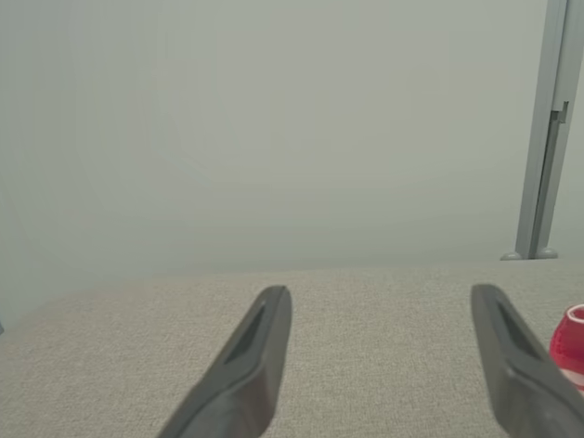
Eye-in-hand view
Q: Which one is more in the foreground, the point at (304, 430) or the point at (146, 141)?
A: The point at (304, 430).
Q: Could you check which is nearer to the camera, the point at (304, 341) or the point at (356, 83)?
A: The point at (304, 341).
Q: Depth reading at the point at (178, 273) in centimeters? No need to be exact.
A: 85 centimeters.
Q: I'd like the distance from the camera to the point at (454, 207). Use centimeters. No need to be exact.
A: 76 centimeters.
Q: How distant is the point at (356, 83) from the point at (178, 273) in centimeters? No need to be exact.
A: 45 centimeters.
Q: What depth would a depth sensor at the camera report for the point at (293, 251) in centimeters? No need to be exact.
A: 82 centimeters.
